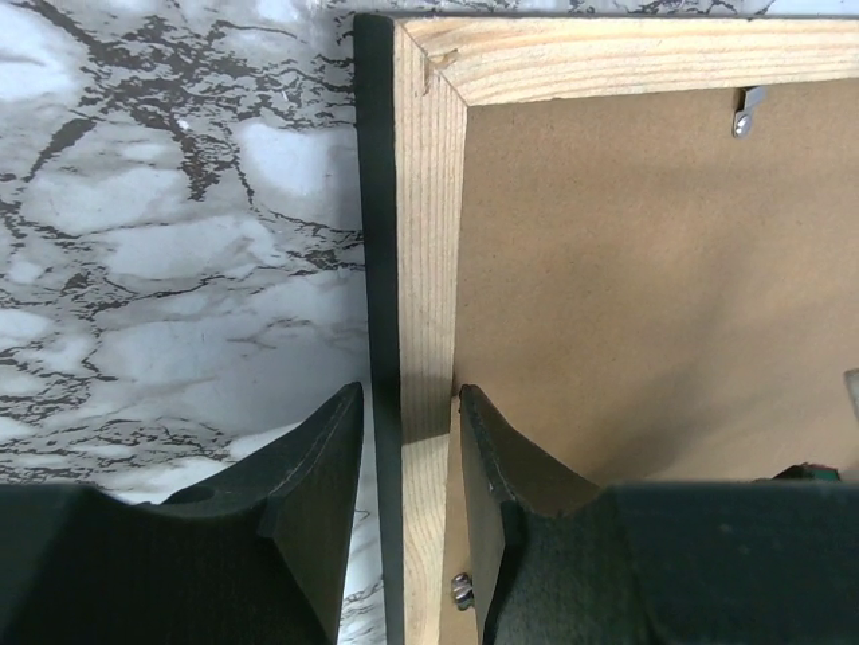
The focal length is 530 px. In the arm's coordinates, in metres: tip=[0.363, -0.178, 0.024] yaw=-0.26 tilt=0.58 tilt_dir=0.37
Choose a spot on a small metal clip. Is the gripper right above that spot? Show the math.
Small metal clip: pixel (753, 94)
Spot straight below the gripper: (410, 395)
Gap right in the picture ≈ 0.110 m
Gap up in the picture ≈ 0.073 m
Picture right, in the arm's axes = (cos(yaw), sin(yaw)) = (cos(-0.26), sin(-0.26)) = (0.966, -0.257)
Picture up, in the arm's axes = (-sin(yaw), cos(yaw)) = (0.257, 0.966)
Move = gap right · picture right + gap up · picture up = 0.110 · (0.966, -0.257) + 0.073 · (0.257, 0.966) = (0.125, 0.042) m
New position = tip + move = (0.363, -0.178) + (0.125, 0.042) = (0.488, -0.136) m
Length of the move = √(0.125² + 0.042²) = 0.132 m
Lined up (within 0.02 m)? 0.132 ≥ 0.02, so no
